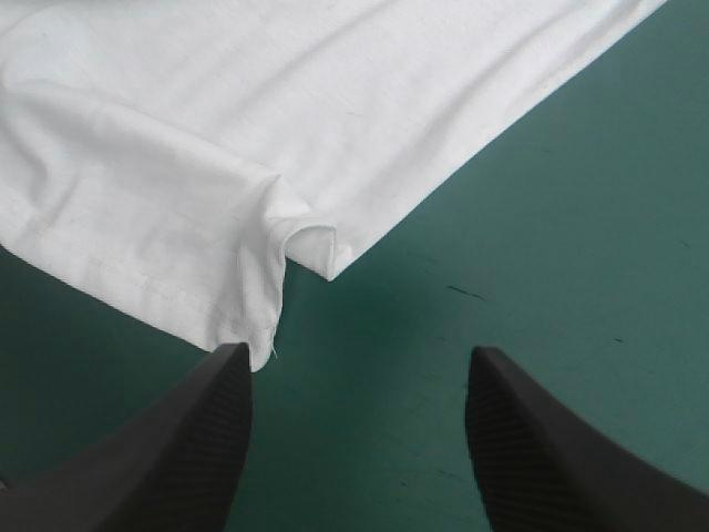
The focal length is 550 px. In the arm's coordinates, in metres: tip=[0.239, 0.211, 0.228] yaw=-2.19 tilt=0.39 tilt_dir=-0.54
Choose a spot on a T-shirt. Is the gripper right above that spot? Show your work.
T-shirt: pixel (222, 111)
Spot straight below the gripper: (364, 314)
Offset right in the picture ≈ -0.072 m
Offset up in the picture ≈ 0.099 m
Picture right, in the arm's axes = (cos(yaw), sin(yaw)) = (cos(-2.19), sin(-2.19)) = (-0.580, -0.814)
Picture up, in the arm's axes = (-sin(yaw), cos(yaw)) = (0.814, -0.580)
Move = offset right × picture right + offset up × picture up = -0.072 × (-0.580, -0.814) + 0.099 × (0.814, -0.580) = (0.122, 0.001) m
Goal = tip + move = (0.239, 0.211) + (0.122, 0.001) = (0.361, 0.212) m
Length of the move = √(0.122² + 0.001²) = 0.122 m
Lined up (within 0.02 m)? 0.122 ≥ 0.02, so no
